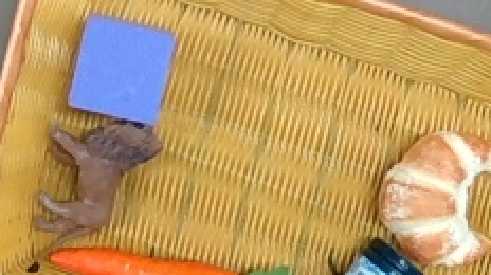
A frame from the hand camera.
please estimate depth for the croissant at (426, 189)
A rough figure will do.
0.56 m
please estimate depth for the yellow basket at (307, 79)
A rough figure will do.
0.59 m
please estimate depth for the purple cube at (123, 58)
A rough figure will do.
0.53 m
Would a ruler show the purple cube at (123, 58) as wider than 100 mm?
No
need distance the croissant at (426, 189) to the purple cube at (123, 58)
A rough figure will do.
0.22 m
